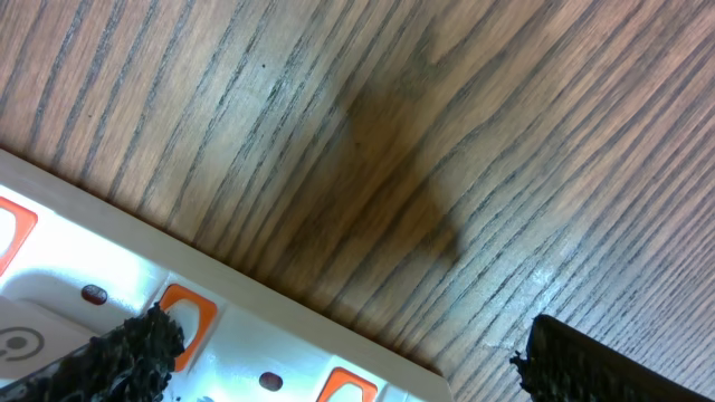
The gap between the jaw tips and the white power strip located at (269,352) is about three centimetres.
